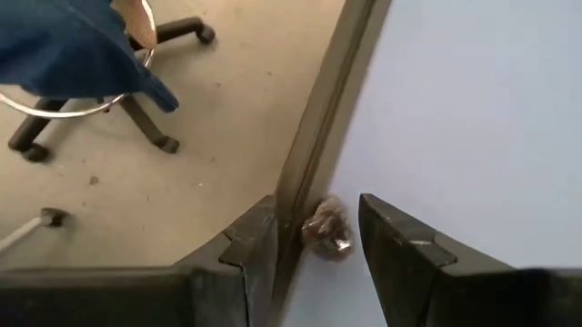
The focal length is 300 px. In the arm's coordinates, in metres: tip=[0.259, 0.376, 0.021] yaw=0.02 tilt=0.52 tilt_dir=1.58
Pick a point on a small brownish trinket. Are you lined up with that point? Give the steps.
Small brownish trinket: pixel (328, 231)
Spot straight below the gripper: (312, 213)
Offset right in the picture ≈ 0.007 m
Offset up in the picture ≈ -0.007 m
Picture right, in the arm's axes = (cos(yaw), sin(yaw)) = (cos(0.02), sin(0.02)) = (1.000, 0.020)
Picture up, in the arm's axes = (-sin(yaw), cos(yaw)) = (-0.020, 1.000)
Move = offset right × picture right + offset up × picture up = 0.007 × (1.000, 0.020) + (-0.007) × (-0.020, 1.000) = (0.007, -0.007) m
New position = tip + move = (0.259, 0.376) + (0.007, -0.007) = (0.266, 0.369) m
Distance to move = √(0.007² + (-0.007)²) = 0.010 m
Lined up (within 0.02 m)? 0.010 < 0.02, so yes
